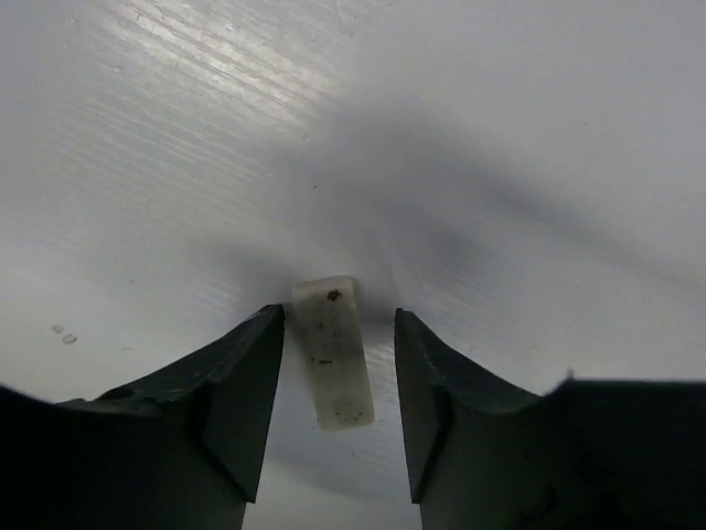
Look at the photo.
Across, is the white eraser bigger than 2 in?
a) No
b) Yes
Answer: a
